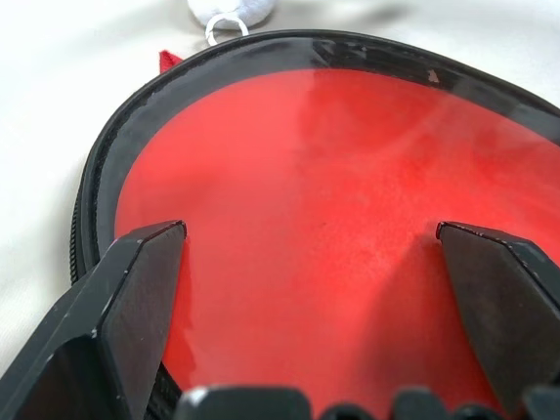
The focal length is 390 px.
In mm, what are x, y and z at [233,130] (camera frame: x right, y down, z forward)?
(-16, -28, 133)

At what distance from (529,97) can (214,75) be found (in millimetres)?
119

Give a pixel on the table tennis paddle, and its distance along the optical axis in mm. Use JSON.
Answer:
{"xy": [340, 220], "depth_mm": 115}

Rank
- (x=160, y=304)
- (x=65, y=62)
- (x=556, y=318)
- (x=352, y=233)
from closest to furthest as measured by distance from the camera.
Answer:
(x=556, y=318) → (x=160, y=304) → (x=352, y=233) → (x=65, y=62)

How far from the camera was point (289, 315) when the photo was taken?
0.096 metres

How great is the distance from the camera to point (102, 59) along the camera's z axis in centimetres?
18.6

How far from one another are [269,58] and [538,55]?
16.3 centimetres

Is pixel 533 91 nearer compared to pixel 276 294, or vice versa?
pixel 276 294

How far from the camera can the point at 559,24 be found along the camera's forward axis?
9.19 inches

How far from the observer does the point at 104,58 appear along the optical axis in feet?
0.612

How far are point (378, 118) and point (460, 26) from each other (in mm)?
133

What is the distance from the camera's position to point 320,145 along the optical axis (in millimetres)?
133

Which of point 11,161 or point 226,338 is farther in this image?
point 11,161

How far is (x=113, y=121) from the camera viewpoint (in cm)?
11.9

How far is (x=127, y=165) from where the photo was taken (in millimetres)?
116

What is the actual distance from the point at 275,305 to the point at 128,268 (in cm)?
4.1

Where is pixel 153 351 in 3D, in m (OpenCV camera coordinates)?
(-0.025, 0.028, 0.077)

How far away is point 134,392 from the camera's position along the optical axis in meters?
0.067
